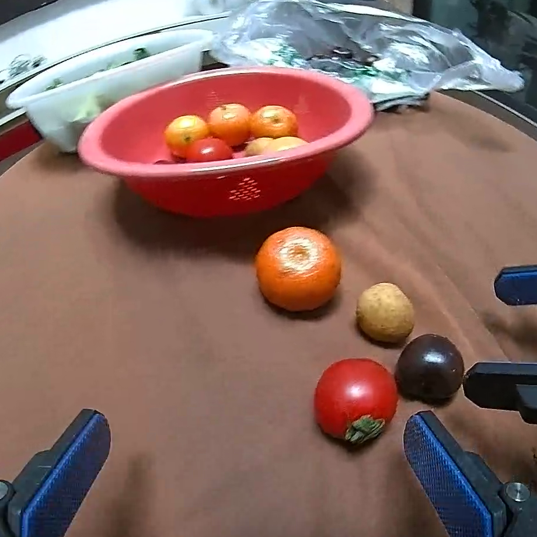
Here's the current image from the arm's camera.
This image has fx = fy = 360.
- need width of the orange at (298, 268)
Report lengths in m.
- 0.043 m
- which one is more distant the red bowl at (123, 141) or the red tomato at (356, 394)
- The red bowl
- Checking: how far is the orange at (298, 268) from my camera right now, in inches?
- 6.8 in
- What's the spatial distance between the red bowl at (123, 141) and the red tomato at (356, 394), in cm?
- 26.2 cm
